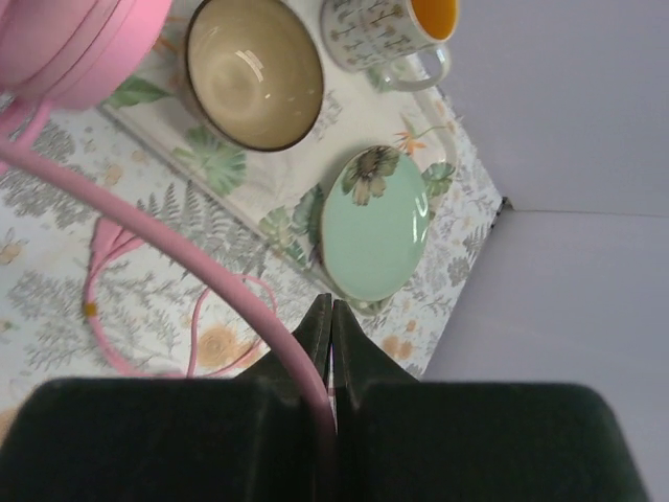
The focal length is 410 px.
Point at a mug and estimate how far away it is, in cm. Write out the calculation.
Location: (368, 33)
Edges: (326, 46), (444, 46)
Size in pixels = 444 - 326 = 118 px
Physical size ≈ 12.7 cm
Depth = focal length * physical size / size in pixels = 410 * 12.7 / 118 = 44.1 cm
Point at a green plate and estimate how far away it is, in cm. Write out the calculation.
Location: (374, 211)
Edges: (375, 146), (375, 300)
Size in pixels = 300 - 146 = 154 px
Physical size ≈ 19.6 cm
Depth = focal length * physical size / size in pixels = 410 * 19.6 / 154 = 52.2 cm
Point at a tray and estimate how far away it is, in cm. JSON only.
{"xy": [275, 192], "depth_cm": 44.2}
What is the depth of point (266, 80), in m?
0.40
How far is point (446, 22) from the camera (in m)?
0.42
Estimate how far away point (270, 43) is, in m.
0.37
